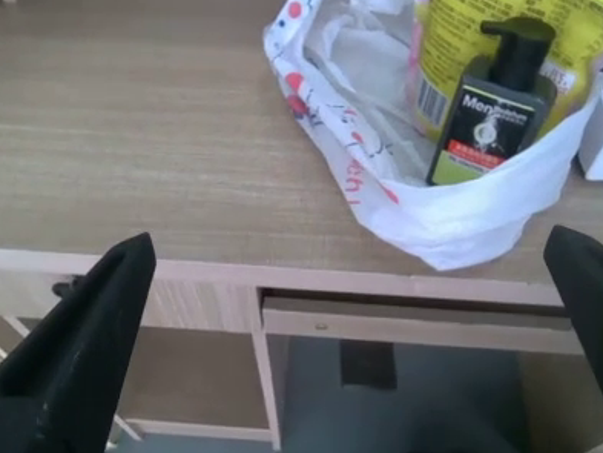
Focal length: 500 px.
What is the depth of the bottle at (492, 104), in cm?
33.0
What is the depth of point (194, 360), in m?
0.961
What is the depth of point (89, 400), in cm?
9.2
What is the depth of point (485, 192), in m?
0.307
